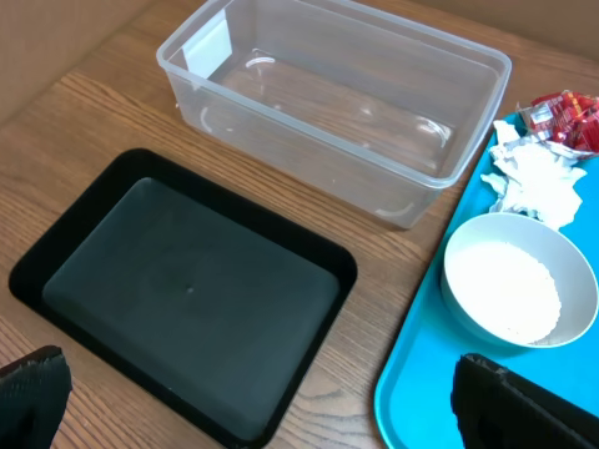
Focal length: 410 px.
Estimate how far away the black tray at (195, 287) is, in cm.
38.2
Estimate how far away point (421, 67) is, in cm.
44.0
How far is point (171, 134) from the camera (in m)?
0.487
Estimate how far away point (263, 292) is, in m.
0.384
